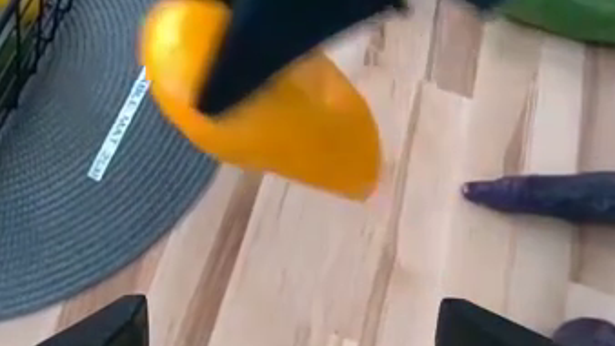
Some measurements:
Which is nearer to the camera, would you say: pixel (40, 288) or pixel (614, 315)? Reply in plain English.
Checking pixel (40, 288) against pixel (614, 315), the one with less depth is pixel (40, 288).
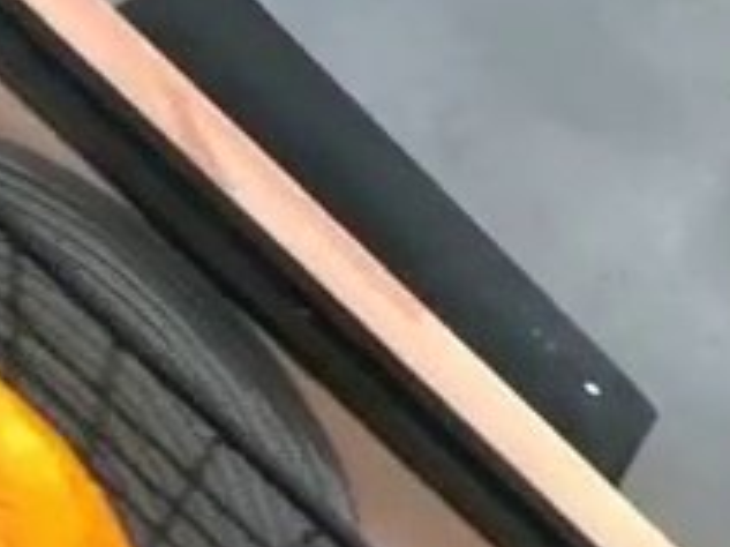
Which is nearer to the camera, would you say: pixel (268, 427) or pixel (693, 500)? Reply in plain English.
Checking pixel (268, 427) against pixel (693, 500), the one with less depth is pixel (268, 427).
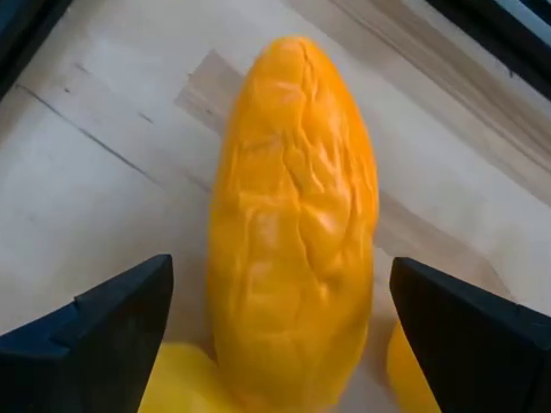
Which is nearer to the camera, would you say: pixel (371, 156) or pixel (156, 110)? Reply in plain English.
Checking pixel (371, 156) against pixel (156, 110), the one with less depth is pixel (371, 156).
